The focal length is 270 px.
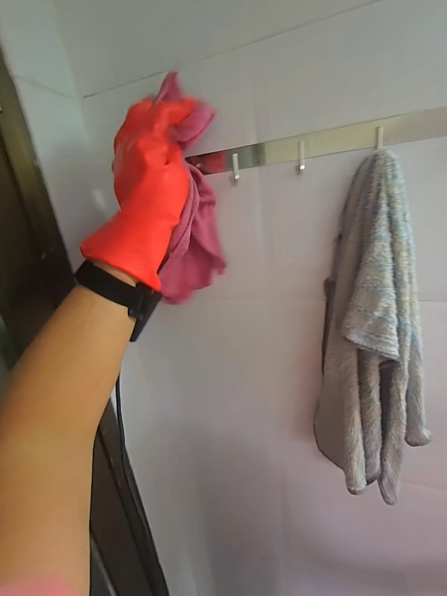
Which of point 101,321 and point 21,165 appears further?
point 21,165

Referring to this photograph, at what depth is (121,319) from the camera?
0.256 metres

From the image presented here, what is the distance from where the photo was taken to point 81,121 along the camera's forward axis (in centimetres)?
37.4

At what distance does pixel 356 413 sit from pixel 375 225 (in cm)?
22.0

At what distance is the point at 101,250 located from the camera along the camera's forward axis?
0.255 m

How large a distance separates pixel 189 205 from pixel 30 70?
249 mm

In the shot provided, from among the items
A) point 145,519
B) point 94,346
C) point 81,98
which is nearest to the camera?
point 94,346

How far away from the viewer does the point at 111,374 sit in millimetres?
257

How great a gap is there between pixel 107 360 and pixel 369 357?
0.921 feet

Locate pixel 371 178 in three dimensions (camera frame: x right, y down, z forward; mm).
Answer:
(150, -121, 271)

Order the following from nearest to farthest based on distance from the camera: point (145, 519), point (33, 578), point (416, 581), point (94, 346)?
point (33, 578) < point (94, 346) < point (145, 519) < point (416, 581)

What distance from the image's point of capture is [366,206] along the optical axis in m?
0.277

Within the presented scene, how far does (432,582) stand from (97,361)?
115.4 cm

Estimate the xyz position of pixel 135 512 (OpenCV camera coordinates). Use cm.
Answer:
(-16.6, 40.4, 50.3)

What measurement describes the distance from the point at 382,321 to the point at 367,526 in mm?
988

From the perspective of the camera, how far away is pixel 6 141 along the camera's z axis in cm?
29.3

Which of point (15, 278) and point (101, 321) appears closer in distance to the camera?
point (101, 321)

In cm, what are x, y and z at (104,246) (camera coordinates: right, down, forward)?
(-11.4, -5.0, 25.7)

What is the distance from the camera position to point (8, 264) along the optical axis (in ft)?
0.941

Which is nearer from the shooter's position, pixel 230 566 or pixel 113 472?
pixel 113 472

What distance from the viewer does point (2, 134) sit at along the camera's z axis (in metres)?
0.289

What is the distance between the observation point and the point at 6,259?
0.285 m

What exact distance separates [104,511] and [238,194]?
20.50 inches
